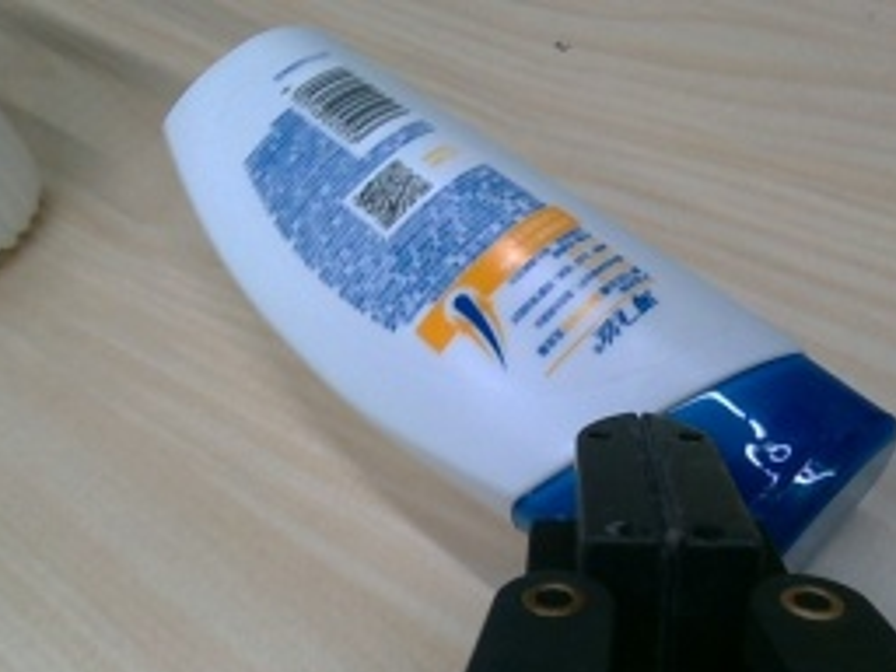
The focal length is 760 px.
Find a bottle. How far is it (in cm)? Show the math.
Pixel: (488, 299)
Edge pixels: (424, 447), (584, 204)
Span in the image = sqrt((584 - 424)**2 + (447 - 204)**2) = 291 px
Real span ~ 5.2 cm
Distance = focal length * real span / span in the image = 760 * 5.2 / 291 = 13.6 cm
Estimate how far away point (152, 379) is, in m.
0.173
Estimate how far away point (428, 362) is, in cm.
12.9
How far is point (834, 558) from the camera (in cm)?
13.4
